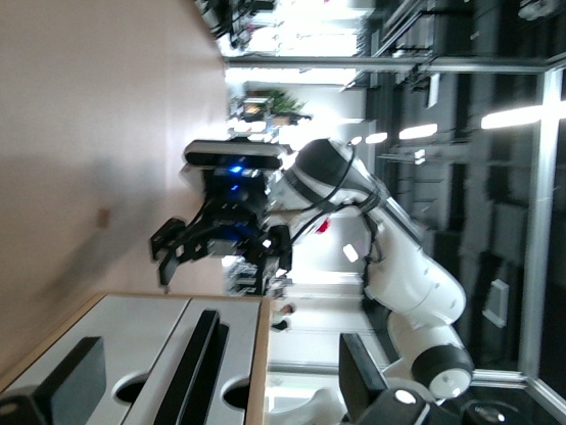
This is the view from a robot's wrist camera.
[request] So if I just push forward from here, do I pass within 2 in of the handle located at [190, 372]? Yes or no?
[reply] No
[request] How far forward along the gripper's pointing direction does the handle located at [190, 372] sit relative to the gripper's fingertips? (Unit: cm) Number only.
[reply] 10.8
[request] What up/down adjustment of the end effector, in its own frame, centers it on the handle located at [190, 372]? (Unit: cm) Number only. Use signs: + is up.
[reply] -7.4
